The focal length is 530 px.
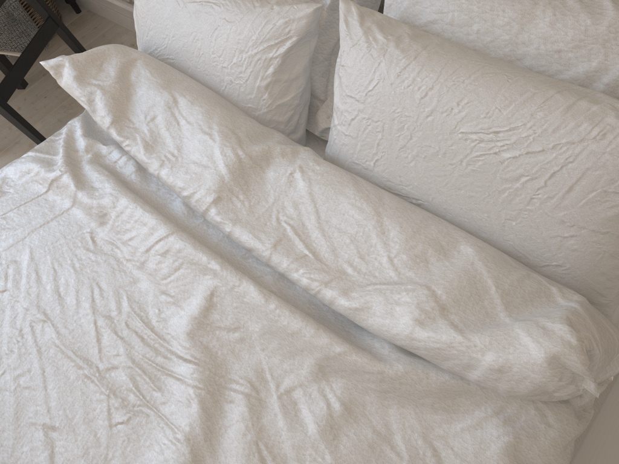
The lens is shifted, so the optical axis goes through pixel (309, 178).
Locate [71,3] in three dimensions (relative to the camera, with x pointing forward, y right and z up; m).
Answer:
(2.37, -1.06, 0.78)

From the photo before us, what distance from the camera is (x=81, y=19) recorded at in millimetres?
2385

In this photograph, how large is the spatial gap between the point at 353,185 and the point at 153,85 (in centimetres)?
47

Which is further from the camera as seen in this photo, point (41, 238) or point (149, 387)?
point (41, 238)

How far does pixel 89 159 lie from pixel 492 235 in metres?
0.78

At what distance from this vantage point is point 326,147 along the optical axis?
3.19ft

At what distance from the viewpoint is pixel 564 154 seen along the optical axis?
0.65 meters

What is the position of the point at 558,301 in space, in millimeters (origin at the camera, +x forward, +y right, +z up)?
(658, 308, -152)

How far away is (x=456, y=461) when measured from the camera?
643 millimetres

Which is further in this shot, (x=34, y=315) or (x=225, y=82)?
(x=225, y=82)

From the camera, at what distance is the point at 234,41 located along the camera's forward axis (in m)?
0.98

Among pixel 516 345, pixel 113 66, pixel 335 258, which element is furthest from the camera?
pixel 113 66

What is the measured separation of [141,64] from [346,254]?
600 millimetres

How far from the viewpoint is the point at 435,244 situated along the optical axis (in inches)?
28.9

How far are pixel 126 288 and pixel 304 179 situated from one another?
1.17 feet

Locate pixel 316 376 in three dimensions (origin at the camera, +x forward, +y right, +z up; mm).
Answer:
(731, 10, -272)

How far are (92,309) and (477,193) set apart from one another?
64 centimetres

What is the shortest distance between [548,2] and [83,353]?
868mm

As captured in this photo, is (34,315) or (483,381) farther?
(34,315)

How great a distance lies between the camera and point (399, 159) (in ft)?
2.64

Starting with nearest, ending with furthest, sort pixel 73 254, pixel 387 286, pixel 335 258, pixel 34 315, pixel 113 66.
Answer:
pixel 387 286 → pixel 335 258 → pixel 34 315 → pixel 73 254 → pixel 113 66

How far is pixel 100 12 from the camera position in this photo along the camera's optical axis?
233cm

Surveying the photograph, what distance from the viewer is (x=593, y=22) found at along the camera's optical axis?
0.70 m
